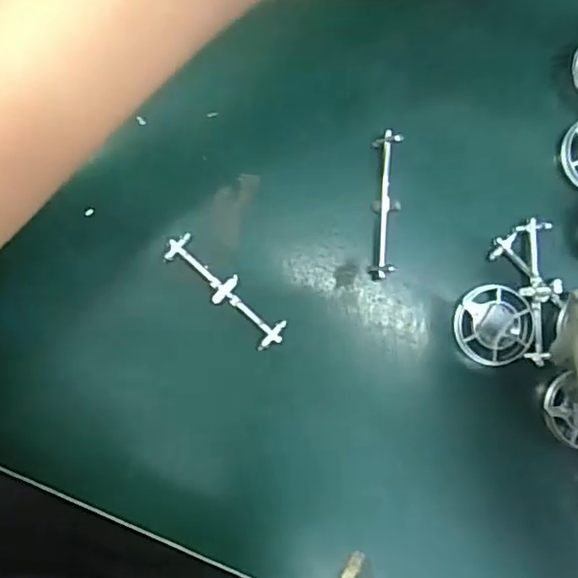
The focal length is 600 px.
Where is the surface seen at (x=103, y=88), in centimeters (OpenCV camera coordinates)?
(-6.1, -6.6, 19.6)

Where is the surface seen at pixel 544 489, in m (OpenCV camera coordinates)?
(0.132, 0.103, 0.309)

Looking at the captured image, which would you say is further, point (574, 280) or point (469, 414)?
point (469, 414)

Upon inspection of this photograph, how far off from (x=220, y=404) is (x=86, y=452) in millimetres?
76

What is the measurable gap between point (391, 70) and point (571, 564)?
0.269 meters

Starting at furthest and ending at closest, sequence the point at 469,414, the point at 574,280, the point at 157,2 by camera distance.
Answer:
1. the point at 469,414
2. the point at 574,280
3. the point at 157,2

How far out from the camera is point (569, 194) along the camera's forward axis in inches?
12.10

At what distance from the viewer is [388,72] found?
0.302 m

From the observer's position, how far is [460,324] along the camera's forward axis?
11.59 inches

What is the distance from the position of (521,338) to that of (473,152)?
0.366 ft

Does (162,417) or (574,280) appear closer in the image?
(574,280)

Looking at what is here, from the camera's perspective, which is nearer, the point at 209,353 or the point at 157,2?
the point at 157,2

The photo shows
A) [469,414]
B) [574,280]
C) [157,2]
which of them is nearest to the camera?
[157,2]

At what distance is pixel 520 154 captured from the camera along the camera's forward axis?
323 millimetres

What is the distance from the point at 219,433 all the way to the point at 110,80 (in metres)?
0.209

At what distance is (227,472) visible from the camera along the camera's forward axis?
0.337 metres

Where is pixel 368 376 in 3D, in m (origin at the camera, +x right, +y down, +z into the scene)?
(0.046, 0.050, 0.343)

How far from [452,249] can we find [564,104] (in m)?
0.094

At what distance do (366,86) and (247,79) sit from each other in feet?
0.201

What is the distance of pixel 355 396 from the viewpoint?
34.7 centimetres

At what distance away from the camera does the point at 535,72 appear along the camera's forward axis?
0.319 metres

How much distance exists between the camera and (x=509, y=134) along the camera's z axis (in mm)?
327

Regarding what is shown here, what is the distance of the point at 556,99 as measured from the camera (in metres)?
0.312
